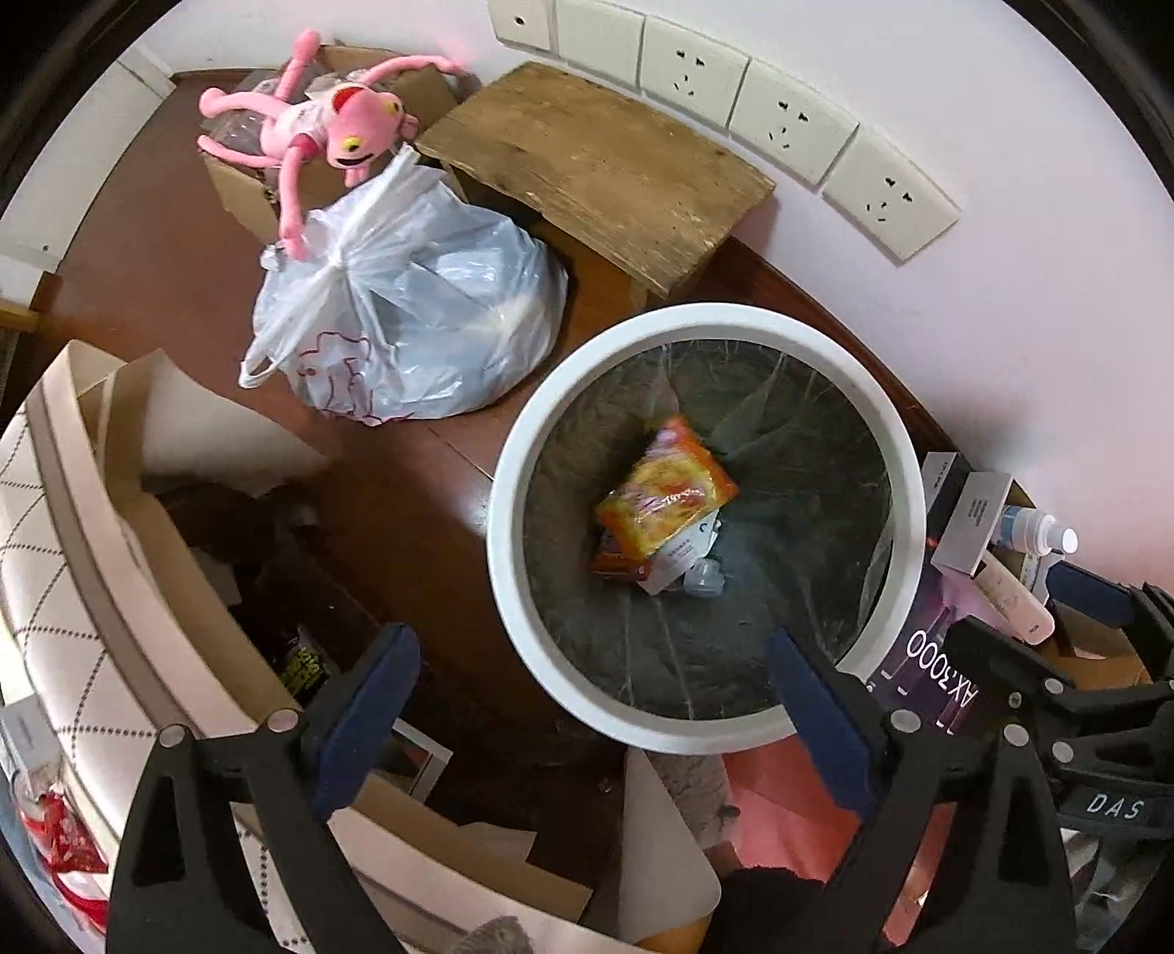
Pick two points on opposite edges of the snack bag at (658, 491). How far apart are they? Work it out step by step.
Real span ~ 11.0 cm
Opposite edges: (609, 530), (709, 452)
Span in pixels = sqrt((709 - 609)**2 + (530 - 452)**2) = 127 px
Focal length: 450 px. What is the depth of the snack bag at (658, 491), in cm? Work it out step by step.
Depth = focal length * real span / span in pixels = 450 * 11.0 / 127 = 39.0 cm
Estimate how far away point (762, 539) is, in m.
0.393
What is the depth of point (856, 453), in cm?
24.9
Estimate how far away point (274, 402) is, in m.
0.505
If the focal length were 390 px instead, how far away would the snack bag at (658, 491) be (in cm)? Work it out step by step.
Depth = focal length * real span / span in pixels = 390 * 11.0 / 127 = 33.8 cm
